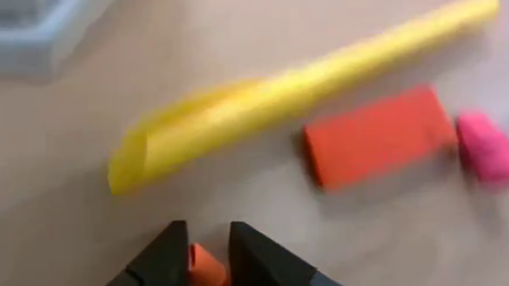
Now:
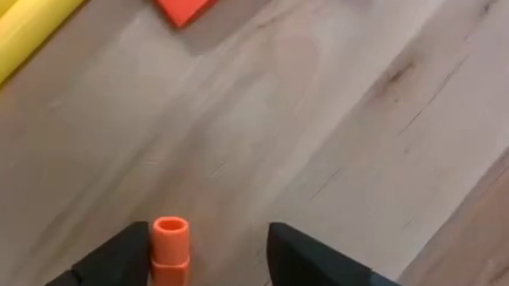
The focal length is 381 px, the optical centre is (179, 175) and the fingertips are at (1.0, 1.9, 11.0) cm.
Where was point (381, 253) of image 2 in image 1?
out of view
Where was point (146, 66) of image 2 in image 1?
[277, 210]
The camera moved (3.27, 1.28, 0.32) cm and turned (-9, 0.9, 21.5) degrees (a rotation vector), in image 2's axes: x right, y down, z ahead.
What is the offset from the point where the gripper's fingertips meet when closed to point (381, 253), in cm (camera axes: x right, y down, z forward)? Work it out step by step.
Match in image 1: out of view, so can't triangulate
Depth ~ 10.3 cm
Right of the camera = (x - centre x) * depth / focal length = (381 - 179) * 10.3 / 381 = 5.5 cm
Down from the camera = (y - centre y) * depth / focal length = (253 - 175) * 10.3 / 381 = 2.1 cm
From the fingertips = (right, down, depth) - fingertips = (5.5, 2.1, 10.3) - (1.0, 1.9, 11.0) = (4.5, 0.2, -0.7) cm
Between the fingers? maybe
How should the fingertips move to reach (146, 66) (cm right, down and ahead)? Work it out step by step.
Match in image 1: (277, 210)
Lens distortion: small
Corrected for the turn = (277, 210) rotated by (9, -0.9, -21.5) degrees = (266, 114)
Parallax in x = 266 - 146 = 120 px
Pixels from centre = 266 - 179 = 87 px
Depth = (focal length * move right - pixels from centre * move ahead) / parallax = (381 * 3.27 - 87 * 0.32) / 120 = (1245.87 - 27.84) / 120 = 1218.03 / 120 = 10.2 cm
Right of the camera = (x - centre x) * depth / focal length = (146 - 179) * 10.2 / 381 = -0.9 cm
Down from the camera = (y - centre y) * depth / focal length = (66 - 175) * 10.2 / 381 = -2.9 cm
From the fingertips = (right, down, depth) - fingertips = (-0.9, -2.9, 10.2) - (1.0, 1.9, 11.0) = (-1.9, -4.8, -0.8) cm
Between the fingers? no
